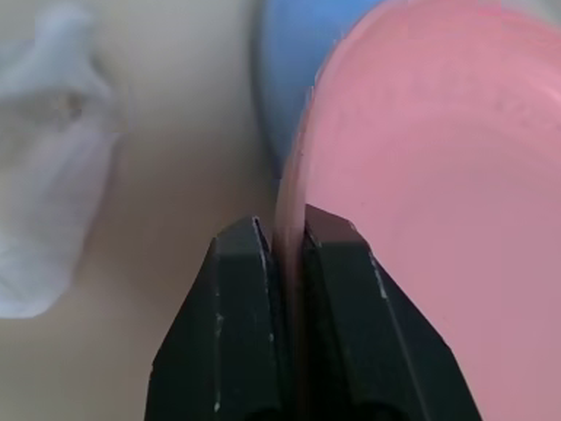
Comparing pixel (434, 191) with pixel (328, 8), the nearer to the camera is pixel (434, 191).
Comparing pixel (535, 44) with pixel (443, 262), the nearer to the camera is pixel (443, 262).
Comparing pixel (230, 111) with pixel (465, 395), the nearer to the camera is pixel (465, 395).
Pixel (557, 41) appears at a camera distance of nineteen centimetres.
